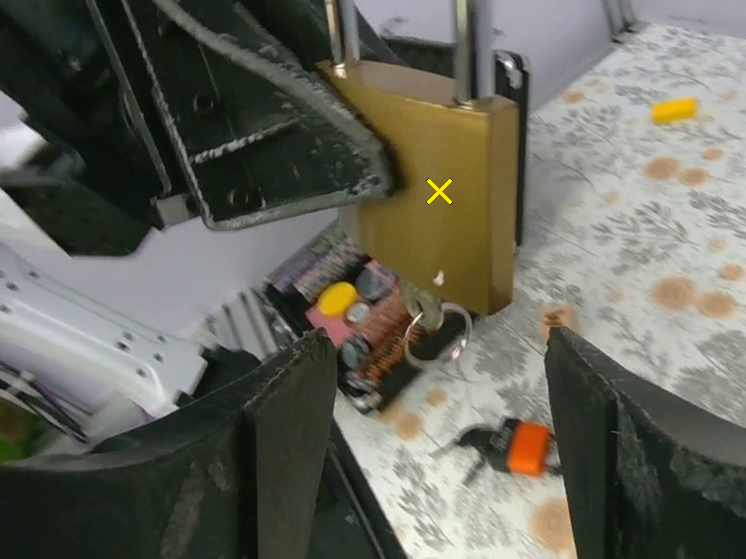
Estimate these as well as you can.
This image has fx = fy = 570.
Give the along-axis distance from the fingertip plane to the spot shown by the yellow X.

1.5 centimeters

